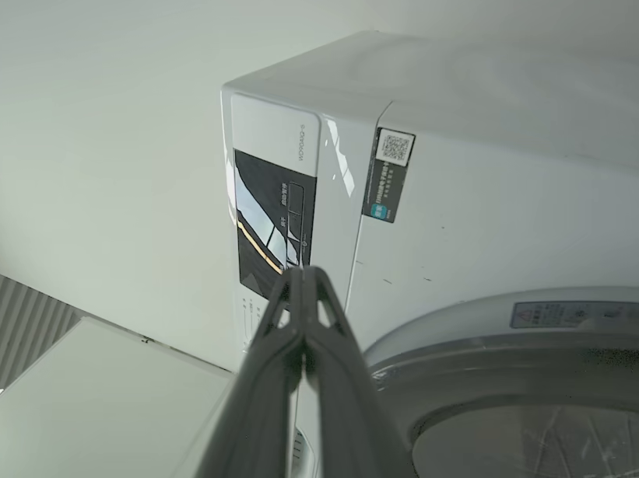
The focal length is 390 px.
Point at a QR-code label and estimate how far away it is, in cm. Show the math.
Location: (392, 175)
Opposite edges: (374, 218), (396, 130)
Size in pixels = √((396 − 374)² + (218 − 130)²) = 91 px
True size ≈ 6.7 cm
Depth = focal length × true size ÷ size in pixels = 390 × 6.7 ÷ 91 = 28.7 cm
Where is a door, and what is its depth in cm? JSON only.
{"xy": [581, 462], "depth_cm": 42.1}
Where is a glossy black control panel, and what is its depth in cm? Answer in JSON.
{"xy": [273, 221], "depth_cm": 35.8}
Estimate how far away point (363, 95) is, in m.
0.309
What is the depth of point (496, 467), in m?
0.462
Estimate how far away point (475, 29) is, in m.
0.688
